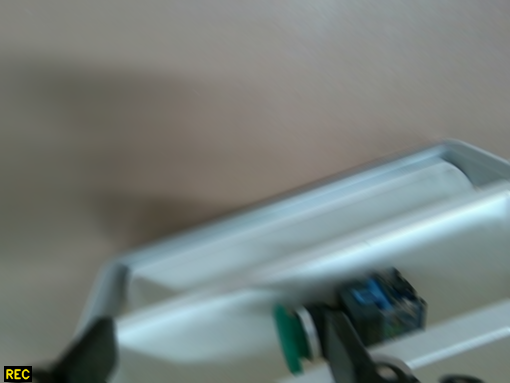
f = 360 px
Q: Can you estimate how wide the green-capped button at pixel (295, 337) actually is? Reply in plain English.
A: roughly 1.4 cm
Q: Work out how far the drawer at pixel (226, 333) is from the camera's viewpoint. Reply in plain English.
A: Estimated at 20.5 cm.
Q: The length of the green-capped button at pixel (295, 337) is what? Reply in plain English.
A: close to 3.2 cm
